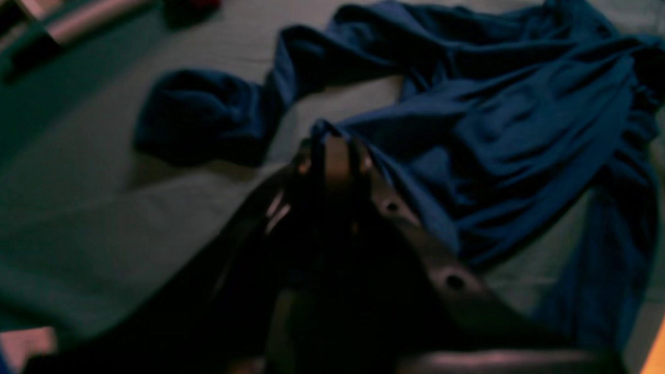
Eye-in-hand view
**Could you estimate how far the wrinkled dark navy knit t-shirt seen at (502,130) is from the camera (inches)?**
12

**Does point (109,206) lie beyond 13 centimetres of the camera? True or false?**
True.

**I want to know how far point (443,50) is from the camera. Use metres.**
0.32

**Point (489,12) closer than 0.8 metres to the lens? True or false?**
True.

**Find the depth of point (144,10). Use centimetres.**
30

